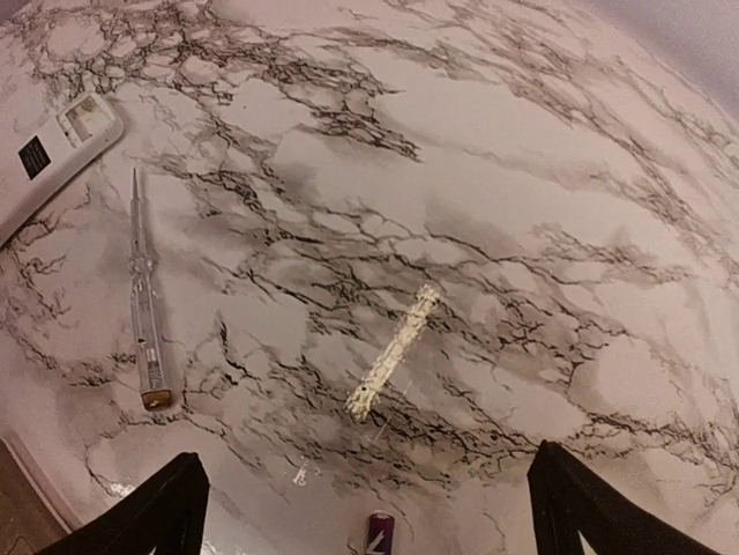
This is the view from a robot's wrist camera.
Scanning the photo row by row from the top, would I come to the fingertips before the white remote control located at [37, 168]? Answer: no
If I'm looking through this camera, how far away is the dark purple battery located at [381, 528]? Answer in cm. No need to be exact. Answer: 14
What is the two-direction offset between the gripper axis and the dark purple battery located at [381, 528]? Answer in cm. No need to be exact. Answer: right 1, down 6
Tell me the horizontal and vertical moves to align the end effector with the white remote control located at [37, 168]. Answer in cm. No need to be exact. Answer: left 20, up 7
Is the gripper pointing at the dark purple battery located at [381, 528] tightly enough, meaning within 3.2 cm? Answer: no
